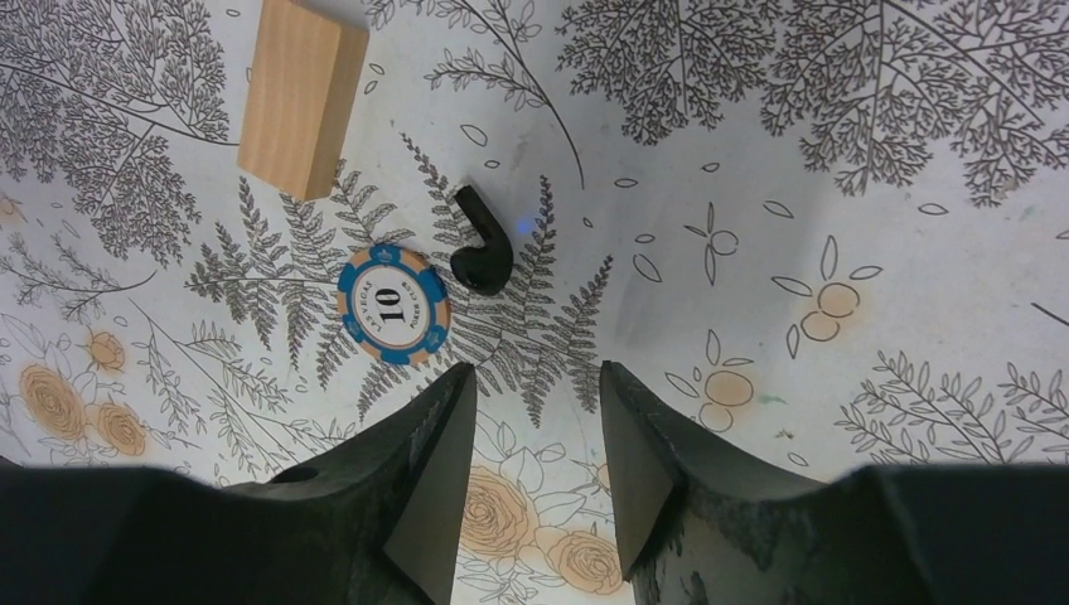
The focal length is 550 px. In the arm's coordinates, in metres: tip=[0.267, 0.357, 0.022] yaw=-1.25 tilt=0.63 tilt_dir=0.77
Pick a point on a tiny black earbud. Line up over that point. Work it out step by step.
Tiny black earbud: pixel (480, 265)
Spot straight below the gripper: (554, 352)
Error right in the picture ~ -0.018 m
Error up in the picture ~ 0.028 m
Picture right, in the arm's axes = (cos(yaw), sin(yaw)) = (cos(-1.25), sin(-1.25)) = (0.315, -0.949)
Picture up, in the arm's axes = (-sin(yaw), cos(yaw)) = (0.949, 0.315)
Move = error right * picture right + error up * picture up = -0.018 * (0.315, -0.949) + 0.028 * (0.949, 0.315) = (0.021, 0.026) m
Goal = tip + move = (0.267, 0.357) + (0.021, 0.026) = (0.288, 0.383) m
Length of the move = sqrt(0.021**2 + 0.026**2) = 0.033 m
Lined up before the move (within 0.02 m)? 0.033 >= 0.02, so no
